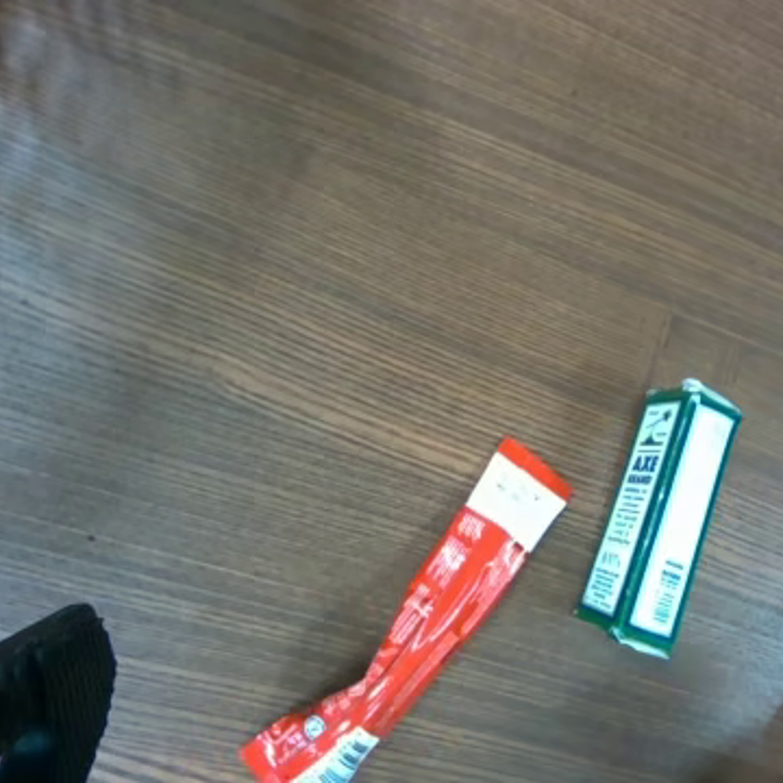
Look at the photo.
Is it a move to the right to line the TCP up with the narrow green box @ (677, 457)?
Yes.

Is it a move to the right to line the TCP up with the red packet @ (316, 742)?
No.

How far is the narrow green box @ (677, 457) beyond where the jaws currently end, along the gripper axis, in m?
~0.154 meters.

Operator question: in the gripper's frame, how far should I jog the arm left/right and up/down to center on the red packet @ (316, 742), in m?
Left: 0.050 meters; down: 0.139 meters.

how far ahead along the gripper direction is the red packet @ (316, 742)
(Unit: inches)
~3.6 inches.

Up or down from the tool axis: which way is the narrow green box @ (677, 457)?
Down.

